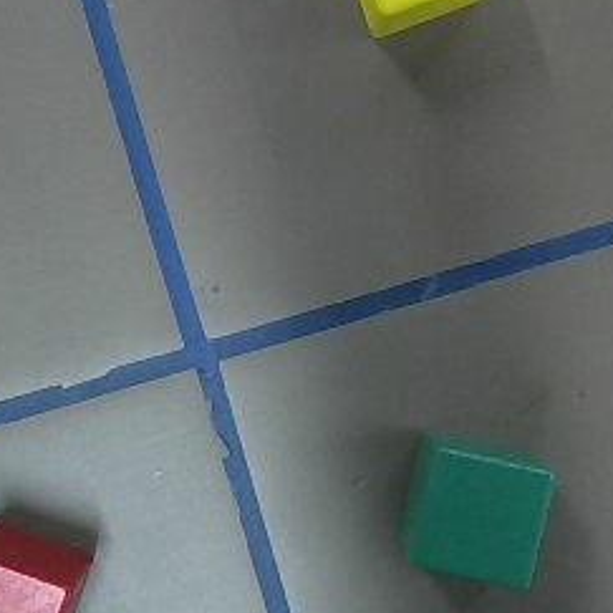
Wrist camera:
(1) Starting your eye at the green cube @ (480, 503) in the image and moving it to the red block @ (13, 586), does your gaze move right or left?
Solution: Left
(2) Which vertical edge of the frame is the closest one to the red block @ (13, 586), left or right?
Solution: Left
